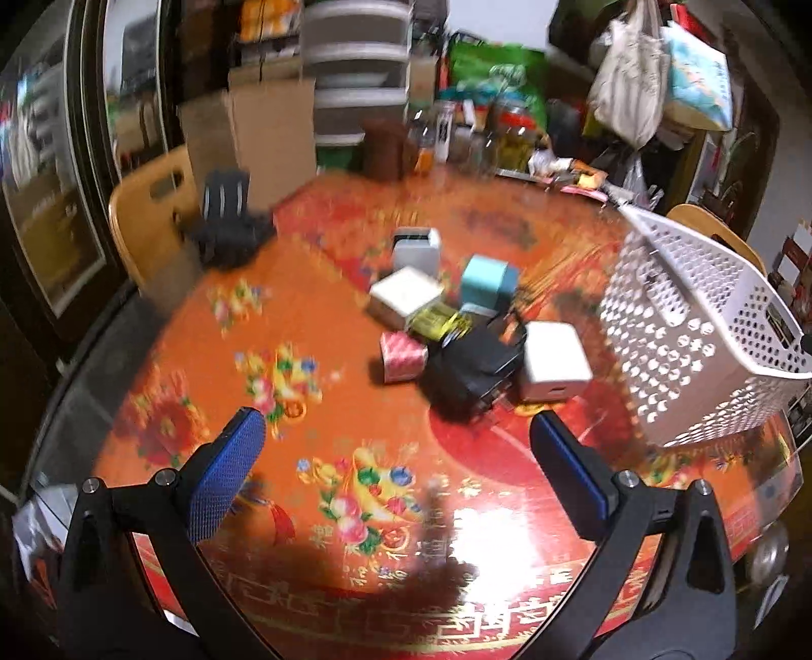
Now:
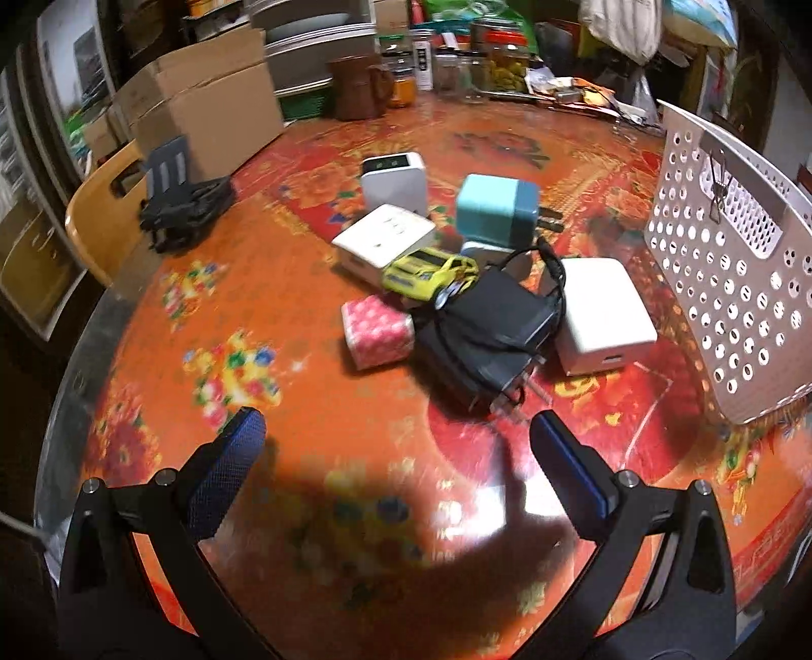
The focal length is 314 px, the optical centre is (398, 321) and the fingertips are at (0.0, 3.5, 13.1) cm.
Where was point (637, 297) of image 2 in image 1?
[581, 350]
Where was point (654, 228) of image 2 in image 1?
[605, 304]
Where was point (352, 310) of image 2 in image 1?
[388, 339]
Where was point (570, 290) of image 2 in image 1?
[529, 343]
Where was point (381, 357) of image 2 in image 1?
[403, 374]
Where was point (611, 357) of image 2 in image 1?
[556, 389]
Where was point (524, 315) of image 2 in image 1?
[498, 355]
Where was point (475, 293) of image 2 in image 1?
[469, 338]
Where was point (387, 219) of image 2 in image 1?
[409, 278]
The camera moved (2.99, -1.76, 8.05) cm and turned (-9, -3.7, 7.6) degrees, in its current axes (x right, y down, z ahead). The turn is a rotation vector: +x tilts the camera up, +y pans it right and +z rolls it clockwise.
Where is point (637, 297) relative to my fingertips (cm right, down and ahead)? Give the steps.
Match in image 1: (581, 350)
Lens distortion: too large to triangulate
Estimated depth ≈ 14.2 cm
Right of the camera ≈ 13.8 cm
Down from the camera ≈ -1.4 cm
From the fingertips = (right, down, depth) - fingertips = (13.8, -1.4, 14.2) - (0.0, 3.5, 13.1) = (13.8, -4.9, 1.1) cm
Between the fingers? no
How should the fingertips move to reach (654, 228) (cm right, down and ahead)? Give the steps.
Match in image 1: (605, 304)
Lens distortion: too large to triangulate
Estimated depth ≈ 18.3 cm
Right of the camera ≈ 20.9 cm
Down from the camera ≈ -7.5 cm
From the fingertips = (right, down, depth) - fingertips = (20.9, -7.5, 18.3) - (0.0, 3.5, 13.1) = (20.9, -11.0, 5.2) cm
Between the fingers? no
